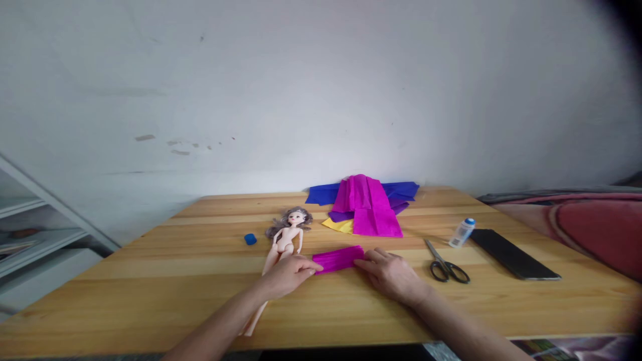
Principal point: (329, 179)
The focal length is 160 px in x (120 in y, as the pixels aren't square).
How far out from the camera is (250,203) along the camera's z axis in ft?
2.198

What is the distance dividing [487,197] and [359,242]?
655 millimetres

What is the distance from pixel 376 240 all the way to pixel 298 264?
0.765 ft

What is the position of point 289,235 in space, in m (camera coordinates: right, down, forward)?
(-0.112, 0.209, 0.443)

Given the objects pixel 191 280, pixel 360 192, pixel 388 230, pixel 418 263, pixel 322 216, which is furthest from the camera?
pixel 360 192

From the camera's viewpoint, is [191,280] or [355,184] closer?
[191,280]

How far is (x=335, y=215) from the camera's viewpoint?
556 mm

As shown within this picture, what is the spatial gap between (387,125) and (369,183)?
0.317 meters

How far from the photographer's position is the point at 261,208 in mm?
639

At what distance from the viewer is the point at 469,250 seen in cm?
40.3

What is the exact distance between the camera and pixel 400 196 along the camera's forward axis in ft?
2.147

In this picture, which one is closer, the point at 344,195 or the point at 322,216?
the point at 322,216

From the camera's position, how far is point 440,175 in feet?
2.490

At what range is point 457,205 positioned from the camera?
0.625 metres

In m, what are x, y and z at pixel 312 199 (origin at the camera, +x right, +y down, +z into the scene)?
(-0.075, 0.114, 0.686)

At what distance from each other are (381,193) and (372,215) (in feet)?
0.514

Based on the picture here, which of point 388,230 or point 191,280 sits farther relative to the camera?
point 388,230

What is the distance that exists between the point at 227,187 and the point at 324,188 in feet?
1.501

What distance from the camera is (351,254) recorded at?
1.249 ft

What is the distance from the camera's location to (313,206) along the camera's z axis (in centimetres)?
62.8

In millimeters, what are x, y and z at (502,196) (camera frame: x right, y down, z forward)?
(722, 95, 658)

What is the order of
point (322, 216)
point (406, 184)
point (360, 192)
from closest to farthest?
point (322, 216) < point (360, 192) < point (406, 184)

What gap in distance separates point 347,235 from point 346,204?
0.163 m
